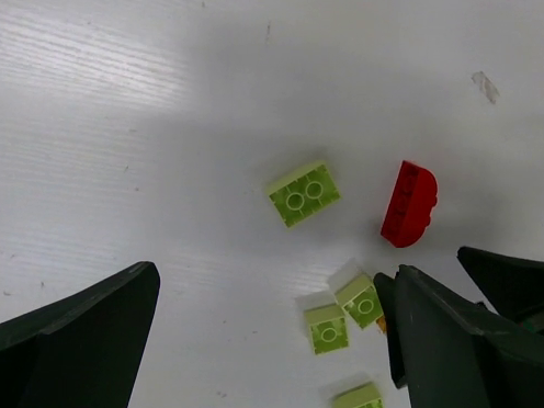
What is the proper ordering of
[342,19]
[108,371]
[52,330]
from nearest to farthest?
[52,330], [108,371], [342,19]

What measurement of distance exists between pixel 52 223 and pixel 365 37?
0.259 m

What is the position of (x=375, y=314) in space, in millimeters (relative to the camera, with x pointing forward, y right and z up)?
(349, 86, -91)

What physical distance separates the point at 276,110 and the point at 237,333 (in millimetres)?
185

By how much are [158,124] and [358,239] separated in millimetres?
178

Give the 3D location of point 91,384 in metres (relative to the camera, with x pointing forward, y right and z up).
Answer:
(0.103, -0.044, -0.044)

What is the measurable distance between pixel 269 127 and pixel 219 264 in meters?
0.112

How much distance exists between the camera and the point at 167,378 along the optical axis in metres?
0.359

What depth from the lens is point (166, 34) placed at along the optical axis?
0.289 m

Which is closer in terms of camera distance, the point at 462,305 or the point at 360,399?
the point at 462,305

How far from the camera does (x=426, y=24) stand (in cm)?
31.3

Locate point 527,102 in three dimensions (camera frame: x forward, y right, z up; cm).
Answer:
(34.1, 20.5, 8.2)

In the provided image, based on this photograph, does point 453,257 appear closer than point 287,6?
No

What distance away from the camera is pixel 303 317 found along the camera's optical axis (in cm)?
36.3

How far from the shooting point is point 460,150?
0.344 meters

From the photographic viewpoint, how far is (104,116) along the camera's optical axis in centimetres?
29.6

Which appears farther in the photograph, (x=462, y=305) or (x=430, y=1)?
(x=430, y=1)

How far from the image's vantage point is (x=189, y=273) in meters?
0.336

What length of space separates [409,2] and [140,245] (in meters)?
0.261

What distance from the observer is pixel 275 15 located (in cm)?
29.6

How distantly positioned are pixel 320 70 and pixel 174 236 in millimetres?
161

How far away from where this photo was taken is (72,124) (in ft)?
0.965

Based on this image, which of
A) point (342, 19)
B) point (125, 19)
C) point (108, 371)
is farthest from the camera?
point (342, 19)
